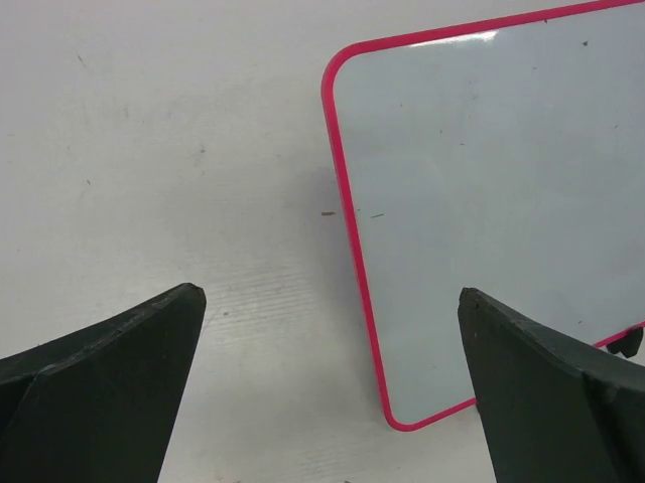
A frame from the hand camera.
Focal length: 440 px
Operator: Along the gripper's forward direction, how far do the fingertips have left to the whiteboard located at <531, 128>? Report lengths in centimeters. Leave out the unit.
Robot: 17.0
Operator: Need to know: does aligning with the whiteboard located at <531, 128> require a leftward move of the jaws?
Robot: no
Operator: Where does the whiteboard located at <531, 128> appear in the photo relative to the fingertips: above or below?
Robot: above
